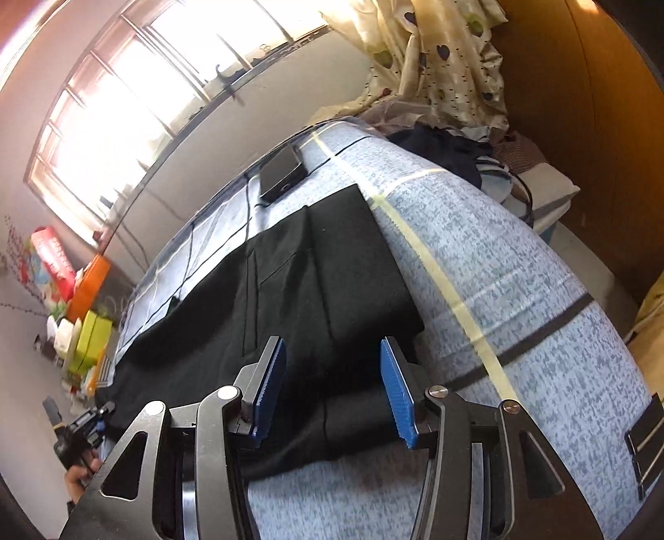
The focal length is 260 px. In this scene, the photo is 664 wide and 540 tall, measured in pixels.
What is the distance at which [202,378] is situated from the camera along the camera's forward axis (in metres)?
0.196

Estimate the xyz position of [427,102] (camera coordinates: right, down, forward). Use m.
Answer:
(0.272, -0.492, 0.555)

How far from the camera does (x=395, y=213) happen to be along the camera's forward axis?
0.616 ft

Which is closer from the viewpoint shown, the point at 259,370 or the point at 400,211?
the point at 259,370

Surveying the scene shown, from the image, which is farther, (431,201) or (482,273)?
(431,201)

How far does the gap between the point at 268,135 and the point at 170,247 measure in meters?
0.392

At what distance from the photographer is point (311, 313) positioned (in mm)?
148

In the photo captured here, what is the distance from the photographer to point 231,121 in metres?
0.559

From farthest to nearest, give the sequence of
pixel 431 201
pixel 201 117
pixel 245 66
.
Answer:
pixel 201 117, pixel 245 66, pixel 431 201

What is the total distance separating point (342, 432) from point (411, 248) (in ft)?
0.388

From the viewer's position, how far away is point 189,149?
575mm

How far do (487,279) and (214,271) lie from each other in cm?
23.4

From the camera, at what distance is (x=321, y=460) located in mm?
115

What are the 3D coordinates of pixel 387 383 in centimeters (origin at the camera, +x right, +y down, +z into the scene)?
(2.3, 4.3, 9.7)

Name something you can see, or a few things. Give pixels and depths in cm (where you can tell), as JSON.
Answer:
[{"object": "wooden wardrobe", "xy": [580, 124]}, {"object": "pants", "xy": [333, 270], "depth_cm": 16.2}]

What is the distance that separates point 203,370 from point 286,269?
126 mm

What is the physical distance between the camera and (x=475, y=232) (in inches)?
5.40

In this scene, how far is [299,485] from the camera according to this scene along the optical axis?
111 millimetres
